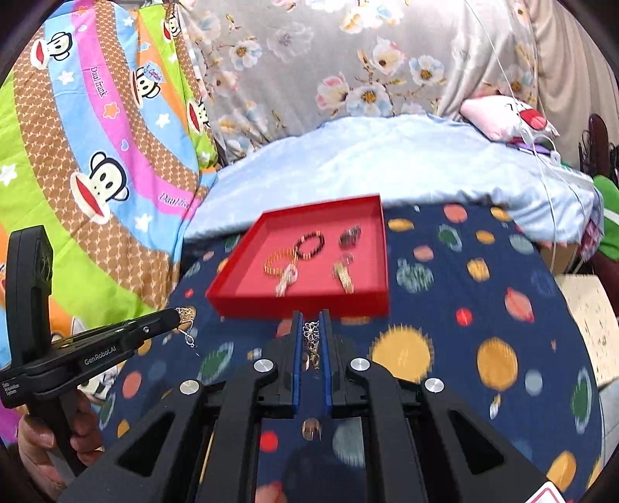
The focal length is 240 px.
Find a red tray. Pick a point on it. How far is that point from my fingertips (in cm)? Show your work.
Where the fingertips would meet: pixel (312, 326), depth ≈ 12.9 cm
Red tray: pixel (282, 228), depth ≈ 49.8 cm
Ahead = object depth - fingertip depth = 49.8 - 12.9 = 36.9 cm
Right of the fingertips ≈ -6.0 cm
Down from the fingertips ≈ -10.4 cm
Distance = sqrt(ahead^2 + right^2 + down^2) = sqrt(36.9^2 + (-6.0)^2 + (-10.4)^2) = 38.8 cm
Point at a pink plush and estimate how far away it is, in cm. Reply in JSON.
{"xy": [493, 116], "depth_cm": 59.8}
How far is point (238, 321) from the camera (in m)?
0.328
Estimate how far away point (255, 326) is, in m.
0.312
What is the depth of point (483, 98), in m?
0.663
